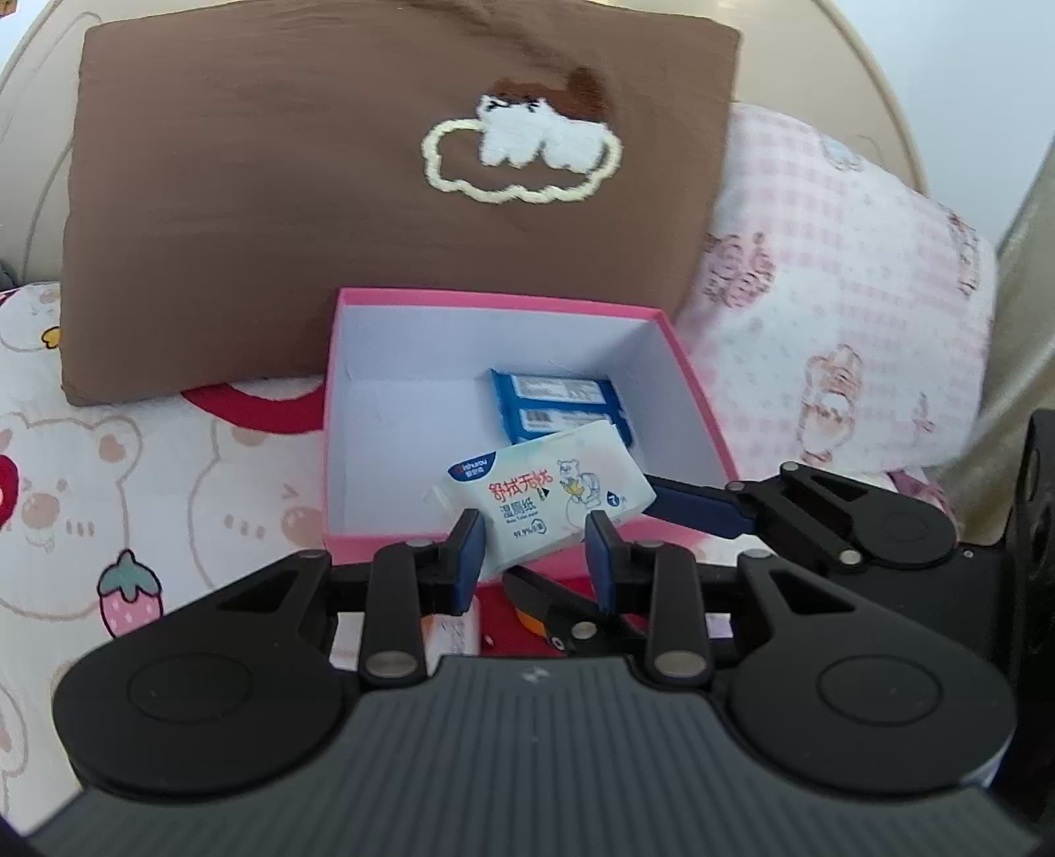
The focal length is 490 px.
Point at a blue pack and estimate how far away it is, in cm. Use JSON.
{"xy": [562, 405], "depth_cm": 45.7}
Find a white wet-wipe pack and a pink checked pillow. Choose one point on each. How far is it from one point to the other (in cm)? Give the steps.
White wet-wipe pack: at (544, 498), depth ≈ 15.3 cm
Pink checked pillow: at (843, 298), depth ≈ 45.7 cm
Difference across the image ≈ 37.2 cm
Depth difference = 45.7 - 15.3 = 30.4 cm
Distance = sqrt(difference across the image^2 + depth difference^2) = sqrt(37.2^2 + 30.4^2) = 48.0 cm
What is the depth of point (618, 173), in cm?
36.2
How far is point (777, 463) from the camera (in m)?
0.485
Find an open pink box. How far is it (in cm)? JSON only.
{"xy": [529, 300], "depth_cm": 40.7}
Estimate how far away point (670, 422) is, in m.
0.427
